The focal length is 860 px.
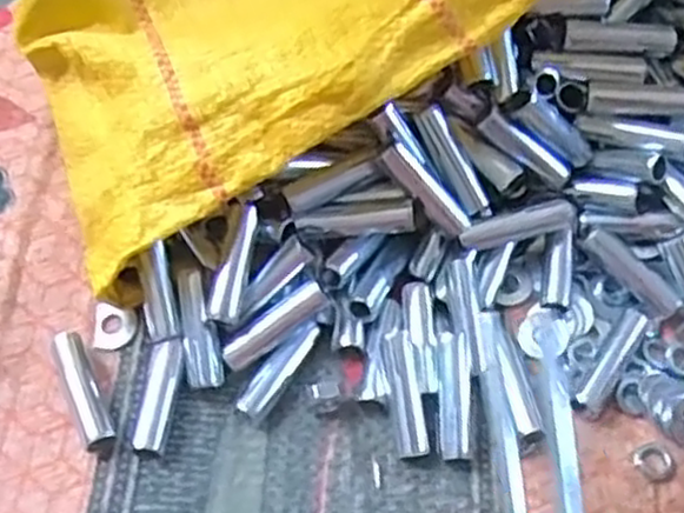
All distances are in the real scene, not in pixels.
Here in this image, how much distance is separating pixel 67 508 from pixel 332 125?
150 millimetres

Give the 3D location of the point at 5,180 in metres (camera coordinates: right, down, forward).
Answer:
(-0.134, -0.030, 0.342)

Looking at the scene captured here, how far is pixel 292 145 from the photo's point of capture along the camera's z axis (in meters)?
0.27

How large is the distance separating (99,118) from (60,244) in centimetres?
5.2

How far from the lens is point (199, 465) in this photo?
290 mm

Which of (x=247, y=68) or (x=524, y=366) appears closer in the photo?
(x=247, y=68)

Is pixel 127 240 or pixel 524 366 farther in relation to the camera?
pixel 524 366

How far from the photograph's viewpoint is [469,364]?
0.30 m

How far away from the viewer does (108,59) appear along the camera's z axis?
30.4cm

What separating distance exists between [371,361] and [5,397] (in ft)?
0.42

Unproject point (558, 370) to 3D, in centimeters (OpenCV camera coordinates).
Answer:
(7.9, 4.2, 31.3)

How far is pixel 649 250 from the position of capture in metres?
0.33

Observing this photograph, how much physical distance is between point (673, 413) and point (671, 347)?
1.02 inches

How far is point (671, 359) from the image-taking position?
0.31 metres

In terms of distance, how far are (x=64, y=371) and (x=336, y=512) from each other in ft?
0.34

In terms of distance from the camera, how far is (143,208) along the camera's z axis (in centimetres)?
28.1

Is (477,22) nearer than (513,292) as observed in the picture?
Yes

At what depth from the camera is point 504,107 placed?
0.31 metres

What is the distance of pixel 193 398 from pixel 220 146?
0.294 feet

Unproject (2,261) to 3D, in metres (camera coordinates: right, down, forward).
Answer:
(-0.127, 0.002, 0.322)

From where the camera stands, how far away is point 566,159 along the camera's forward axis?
328 millimetres
